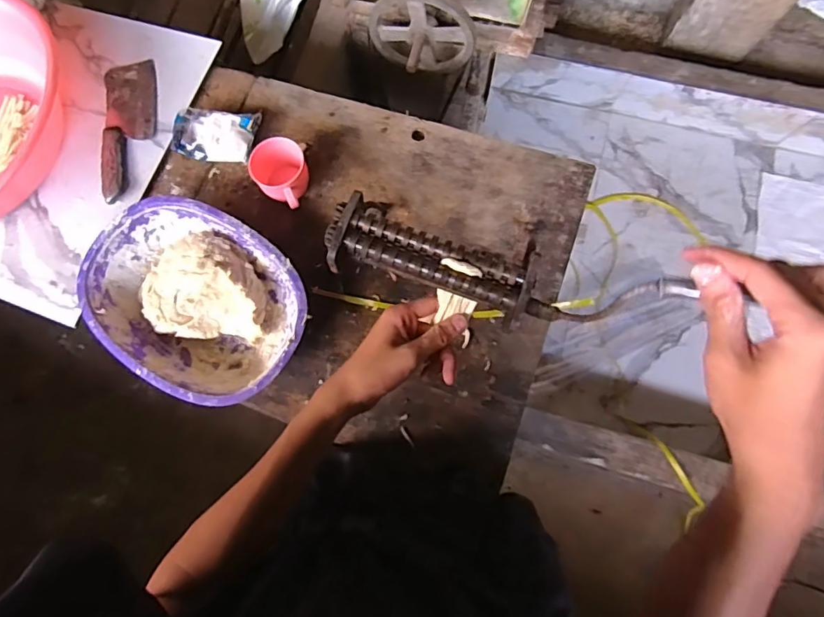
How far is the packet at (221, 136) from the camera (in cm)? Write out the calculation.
Edge pixels: (172, 134), (255, 139)
Actual size: about 12.4 cm
Size in pixels = sqrt((255 - 172)^2 + (139 - 134)^2) = 83 px
Focal length: about 510 px
Distance = focal length * actual size / size in pixels = 510 * 12.4 / 83 = 76.2 cm
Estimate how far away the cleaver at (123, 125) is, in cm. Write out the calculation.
Edge pixels: (122, 65), (115, 202)
Actual size: about 21.2 cm
Size in pixels = sqrt((122 - 115)^2 + (202 - 65)^2) = 137 px
Distance = focal length * actual size / size in pixels = 510 * 21.2 / 137 = 78.9 cm
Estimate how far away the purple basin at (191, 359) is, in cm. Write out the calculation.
Edge pixels: (96, 238), (286, 365)
Actual size: about 29.8 cm
Size in pixels = sqrt((286 - 96)^2 + (365 - 238)^2) = 229 px
Distance = focal length * actual size / size in pixels = 510 * 29.8 / 229 = 66.4 cm
